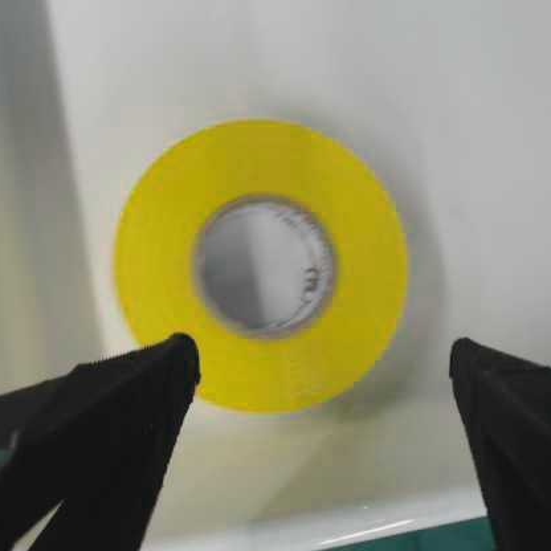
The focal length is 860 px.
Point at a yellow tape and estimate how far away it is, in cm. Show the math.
Position in the image: (261, 265)
Endpoints: (153, 165), (374, 361)
Span in pixels = √((374 - 153)² + (361 - 165)²) = 295 px
True span ≈ 7.4 cm
Depth = focal length × true span / span in pixels = 860 × 7.4 / 295 = 21.6 cm
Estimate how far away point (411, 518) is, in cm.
19.9
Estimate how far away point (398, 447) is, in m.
0.235
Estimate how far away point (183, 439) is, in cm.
23.0
